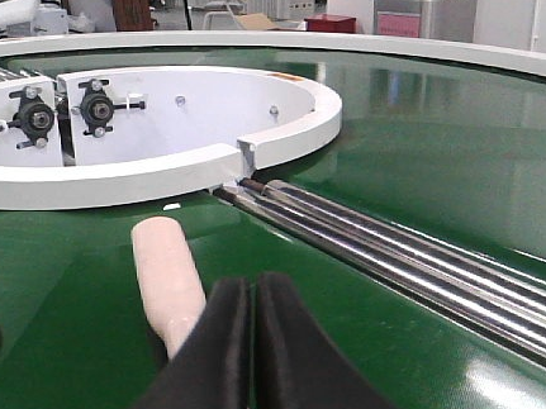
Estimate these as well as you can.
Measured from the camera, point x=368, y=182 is 0.72 metres away.
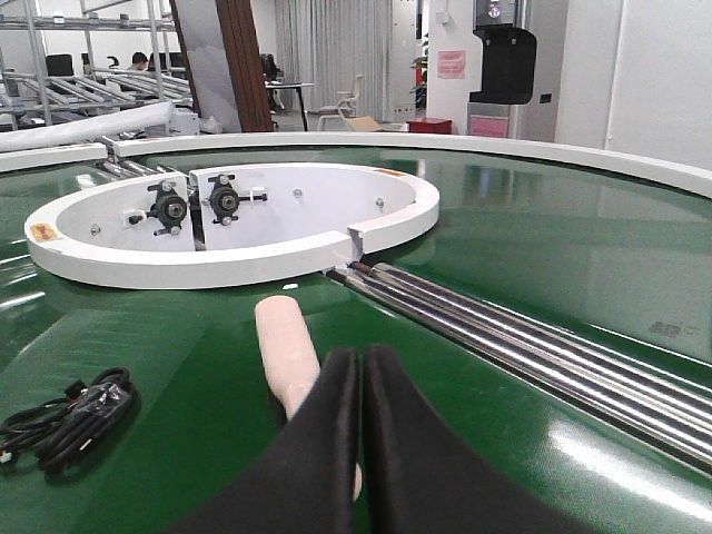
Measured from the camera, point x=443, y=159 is 1.44 metres away.
